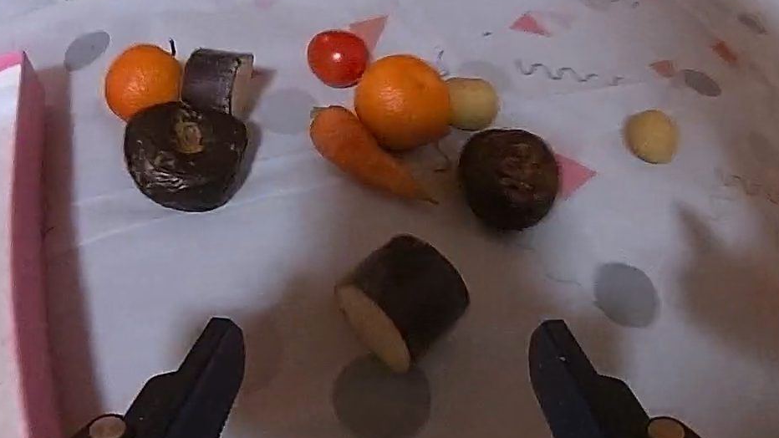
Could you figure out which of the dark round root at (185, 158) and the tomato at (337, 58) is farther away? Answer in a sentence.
From the camera's viewpoint, the farther of the dark round root at (185, 158) and the tomato at (337, 58) is the tomato.
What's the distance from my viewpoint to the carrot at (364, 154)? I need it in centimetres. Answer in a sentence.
The z-distance from the camera to the carrot at (364, 154) is 20.1 cm.
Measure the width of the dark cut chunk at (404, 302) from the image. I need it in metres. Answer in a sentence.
The estimated width of the dark cut chunk at (404, 302) is 0.036 m.
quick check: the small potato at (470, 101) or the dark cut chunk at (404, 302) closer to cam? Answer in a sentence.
Checking the small potato at (470, 101) against the dark cut chunk at (404, 302), the one with less depth is the dark cut chunk.
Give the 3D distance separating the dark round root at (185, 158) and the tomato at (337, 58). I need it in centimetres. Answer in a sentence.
The distance of the dark round root at (185, 158) from the tomato at (337, 58) is about 9.0 cm.
